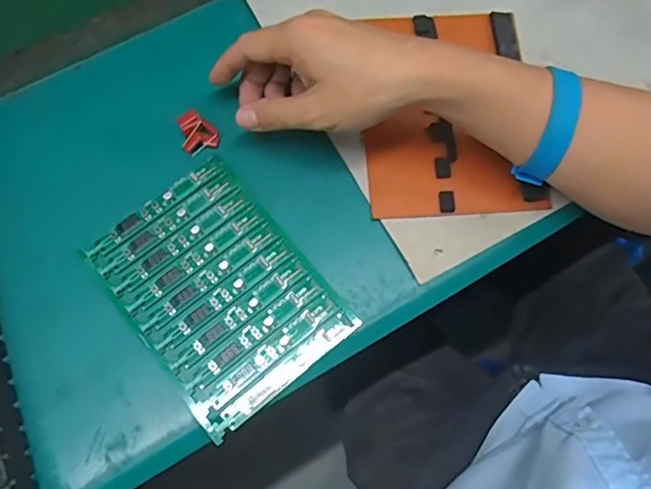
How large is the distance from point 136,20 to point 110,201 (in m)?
0.159

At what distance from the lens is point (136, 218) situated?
38.5 centimetres

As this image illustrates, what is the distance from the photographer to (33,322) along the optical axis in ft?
1.195

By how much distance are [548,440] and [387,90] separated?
0.276 m

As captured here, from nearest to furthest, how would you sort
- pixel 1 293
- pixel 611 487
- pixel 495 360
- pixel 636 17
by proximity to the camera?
pixel 611 487 → pixel 1 293 → pixel 636 17 → pixel 495 360

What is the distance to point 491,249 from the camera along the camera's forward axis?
15.15 inches

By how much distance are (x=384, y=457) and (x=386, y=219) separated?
0.267 meters

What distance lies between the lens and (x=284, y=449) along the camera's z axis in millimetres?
992

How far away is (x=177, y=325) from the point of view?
0.363 metres

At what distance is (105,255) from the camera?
1.236 ft

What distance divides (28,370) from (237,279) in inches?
5.83

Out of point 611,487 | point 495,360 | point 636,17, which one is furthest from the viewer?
point 495,360

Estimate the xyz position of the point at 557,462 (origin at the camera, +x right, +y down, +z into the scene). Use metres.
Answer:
(0.155, 0.145, 0.359)

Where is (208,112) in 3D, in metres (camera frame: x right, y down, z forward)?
(-0.090, -0.101, 0.414)

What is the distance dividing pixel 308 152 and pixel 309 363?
15.6 cm

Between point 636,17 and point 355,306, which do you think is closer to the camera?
point 355,306

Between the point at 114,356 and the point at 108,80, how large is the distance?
0.216m

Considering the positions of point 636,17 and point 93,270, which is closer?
point 93,270

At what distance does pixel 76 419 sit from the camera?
1.143ft

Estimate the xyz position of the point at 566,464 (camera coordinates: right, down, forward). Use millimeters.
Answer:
(156, 142, 348)

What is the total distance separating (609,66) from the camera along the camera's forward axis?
477mm

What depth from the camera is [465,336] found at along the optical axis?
24.62 inches

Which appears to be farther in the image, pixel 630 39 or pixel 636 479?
pixel 630 39
